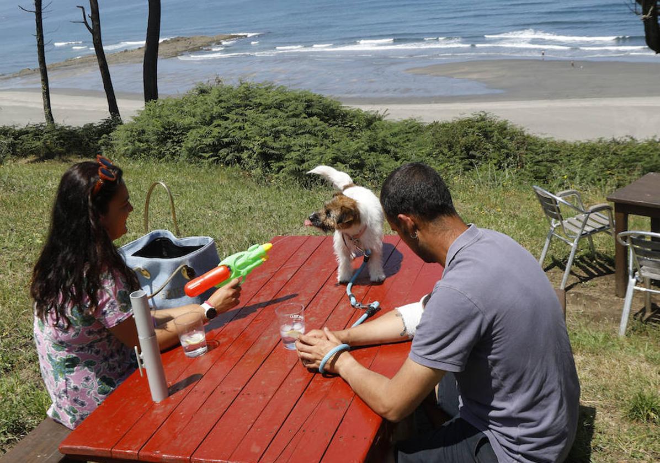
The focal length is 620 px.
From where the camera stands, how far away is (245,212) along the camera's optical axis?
27.7ft

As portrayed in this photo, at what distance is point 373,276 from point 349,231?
32 centimetres

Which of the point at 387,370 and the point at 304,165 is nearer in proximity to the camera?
the point at 387,370

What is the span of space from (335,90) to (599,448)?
24662 millimetres

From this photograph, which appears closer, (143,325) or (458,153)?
(143,325)

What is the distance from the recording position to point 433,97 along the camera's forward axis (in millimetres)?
24016

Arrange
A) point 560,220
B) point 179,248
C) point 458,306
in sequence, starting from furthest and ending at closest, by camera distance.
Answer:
point 560,220 → point 179,248 → point 458,306

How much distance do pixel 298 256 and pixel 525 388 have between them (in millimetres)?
2125

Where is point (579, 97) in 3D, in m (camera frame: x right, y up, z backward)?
(8.90, 4.80, -22.12)

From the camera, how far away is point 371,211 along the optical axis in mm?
3975

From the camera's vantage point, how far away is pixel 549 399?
2451mm

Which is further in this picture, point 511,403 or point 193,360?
point 193,360

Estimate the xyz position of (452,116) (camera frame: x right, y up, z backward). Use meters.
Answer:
(4.03, 3.81, -20.39)

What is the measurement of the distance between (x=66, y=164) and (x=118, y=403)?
11.7 metres

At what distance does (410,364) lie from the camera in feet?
7.92

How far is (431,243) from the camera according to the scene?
2.63 meters

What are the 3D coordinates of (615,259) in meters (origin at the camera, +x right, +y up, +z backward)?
(3.07, -0.30, -6.65)

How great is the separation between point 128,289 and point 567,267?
517 centimetres

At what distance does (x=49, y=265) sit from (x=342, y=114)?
36.2 feet

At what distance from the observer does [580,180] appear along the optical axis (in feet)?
38.8

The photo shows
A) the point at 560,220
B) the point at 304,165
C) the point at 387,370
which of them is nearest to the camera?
the point at 387,370

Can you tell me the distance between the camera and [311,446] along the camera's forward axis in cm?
229

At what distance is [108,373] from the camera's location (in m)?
3.16
